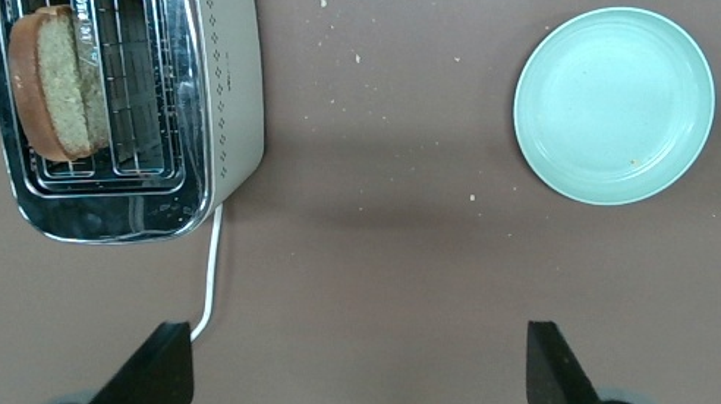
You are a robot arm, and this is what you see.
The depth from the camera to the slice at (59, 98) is 0.372 m.
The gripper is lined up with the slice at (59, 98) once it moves 0.213 m to the left and 0.057 m up.
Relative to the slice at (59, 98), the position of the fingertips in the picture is lower.
